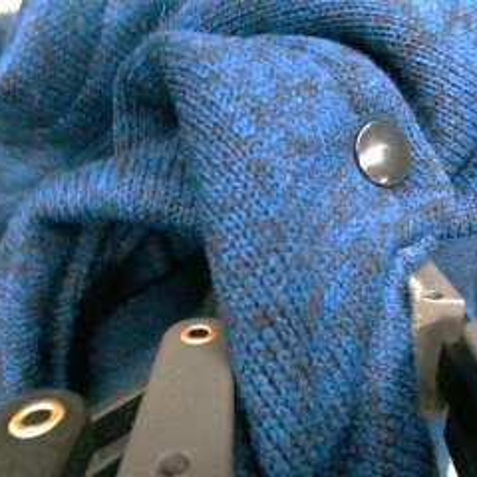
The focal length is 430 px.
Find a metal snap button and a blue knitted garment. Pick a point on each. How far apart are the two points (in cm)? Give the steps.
Metal snap button: pixel (382, 146), depth ≈ 7.6 cm
Blue knitted garment: pixel (261, 233), depth ≈ 6.7 cm
Offset in the image plane ≈ 2.6 cm
Depth offset = 7.6 − 6.7 = 0.9 cm
Straight-line distance = √(offset in the image plane² + depth offset²) = √(2.6² + 0.9²) = 2.8 cm
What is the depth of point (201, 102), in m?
0.07
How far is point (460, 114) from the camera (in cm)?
8.4
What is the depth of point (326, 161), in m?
0.07
